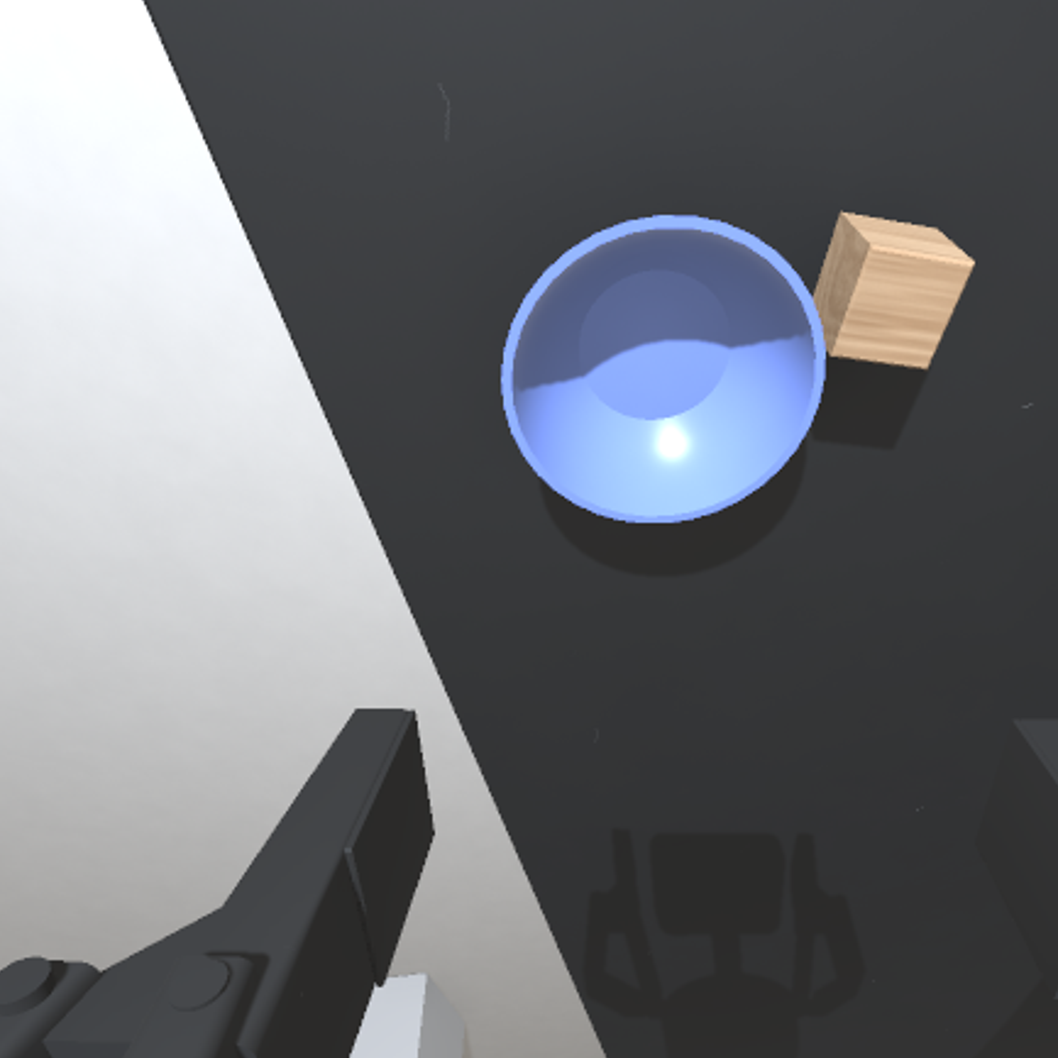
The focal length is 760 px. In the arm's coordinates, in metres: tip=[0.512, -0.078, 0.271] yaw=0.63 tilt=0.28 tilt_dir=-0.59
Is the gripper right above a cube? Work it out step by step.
Cube: at (888, 289)
Where the gripper would land: (620, 291)
Error right in the picture ≈ 0.076 m
Error up in the picture ≈ 0.009 m
Picture right, in the arm's axes = (cos(yaw), sin(yaw)) = (cos(0.63), sin(0.63)) = (0.808, 0.589)
Picture up, in the arm's axes = (-sin(yaw), cos(yaw)) = (-0.589, 0.808)
Move = error right × picture right + error up × picture up = 0.076 × (0.808, 0.589) + 0.009 × (-0.589, 0.808) = (0.056, 0.052) m
Goal = tip + move = (0.512, -0.078) + (0.056, 0.052) = (0.568, -0.026) m
Distance to move = √(0.056² + 0.052²) = 0.076 m
Lined up (within 0.02 m)? 0.076 ≥ 0.02, so no
